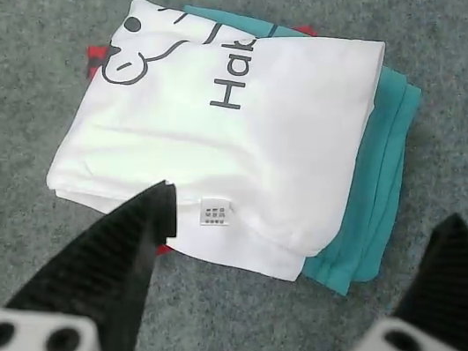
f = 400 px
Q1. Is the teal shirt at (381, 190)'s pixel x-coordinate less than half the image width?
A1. No.

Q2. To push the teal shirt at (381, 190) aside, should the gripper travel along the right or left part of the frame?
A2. Right.

